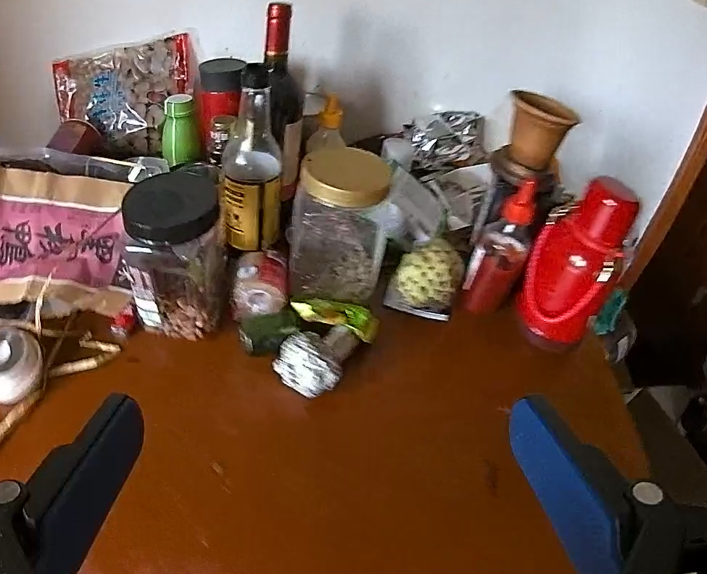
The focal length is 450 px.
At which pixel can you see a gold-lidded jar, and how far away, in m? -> 341,226, 0.41m
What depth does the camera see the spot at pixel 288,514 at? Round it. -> 0.32m.
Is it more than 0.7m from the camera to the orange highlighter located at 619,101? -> Not visible.
